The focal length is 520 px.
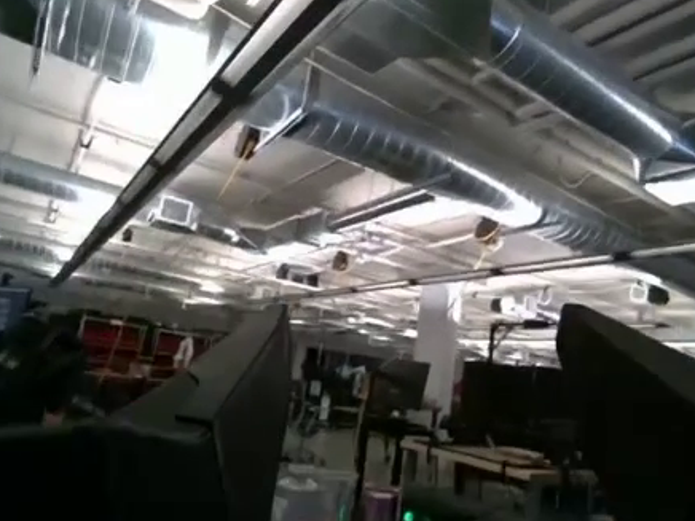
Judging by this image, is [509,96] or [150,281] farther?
[150,281]

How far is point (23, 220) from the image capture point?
4837 millimetres

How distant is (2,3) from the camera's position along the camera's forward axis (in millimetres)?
2299

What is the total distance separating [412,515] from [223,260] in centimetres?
300.7

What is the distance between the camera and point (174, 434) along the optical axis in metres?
0.056

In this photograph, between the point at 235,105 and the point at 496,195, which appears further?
the point at 496,195

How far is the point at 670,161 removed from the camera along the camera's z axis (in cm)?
263.0

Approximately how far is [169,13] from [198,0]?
333mm

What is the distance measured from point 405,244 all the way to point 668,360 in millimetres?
5020

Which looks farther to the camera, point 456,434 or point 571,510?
point 456,434

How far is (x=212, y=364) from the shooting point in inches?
2.93

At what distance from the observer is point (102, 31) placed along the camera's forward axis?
2.407 metres

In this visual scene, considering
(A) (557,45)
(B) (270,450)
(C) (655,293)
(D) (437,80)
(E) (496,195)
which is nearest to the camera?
(B) (270,450)

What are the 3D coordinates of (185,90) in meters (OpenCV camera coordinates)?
(-0.855, -0.907, 2.768)

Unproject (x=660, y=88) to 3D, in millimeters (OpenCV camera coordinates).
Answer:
(1586, -871, 2496)

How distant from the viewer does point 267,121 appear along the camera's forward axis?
9.659 feet

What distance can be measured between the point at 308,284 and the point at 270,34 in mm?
3863

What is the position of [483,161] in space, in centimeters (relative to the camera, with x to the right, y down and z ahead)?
(89.4, -64.7, 332.4)

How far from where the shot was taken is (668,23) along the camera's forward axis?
6.799 feet

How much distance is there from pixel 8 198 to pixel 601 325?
5674 millimetres

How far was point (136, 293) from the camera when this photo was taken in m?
5.026

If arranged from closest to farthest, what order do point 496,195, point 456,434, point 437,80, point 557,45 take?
1. point 557,45
2. point 437,80
3. point 496,195
4. point 456,434

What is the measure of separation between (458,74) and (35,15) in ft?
6.772
